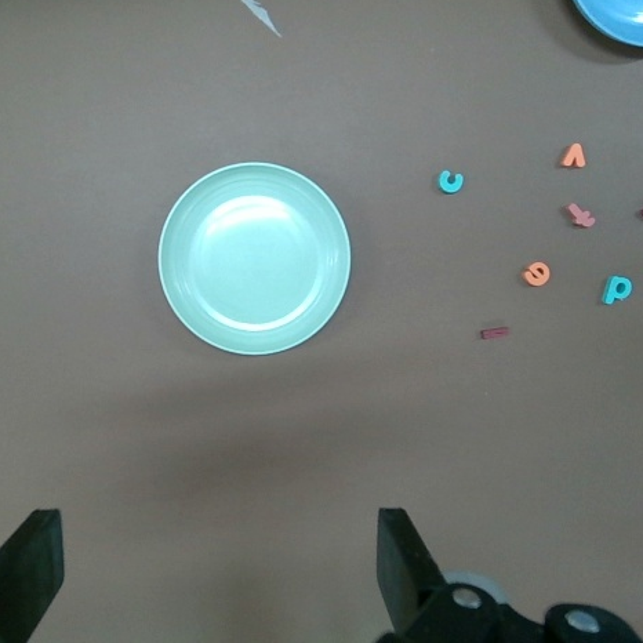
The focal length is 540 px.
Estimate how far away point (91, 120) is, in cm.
55.5
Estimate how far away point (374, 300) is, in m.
0.584
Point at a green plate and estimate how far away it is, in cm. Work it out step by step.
Location: (255, 239)
Edges: (159, 258), (349, 258)
Size in the image = 349 - 159 = 190 px
Physical size: about 19.7 cm
Depth = focal length * physical size / size in the image = 540 * 19.7 / 190 = 56.0 cm
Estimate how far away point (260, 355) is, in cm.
58.9
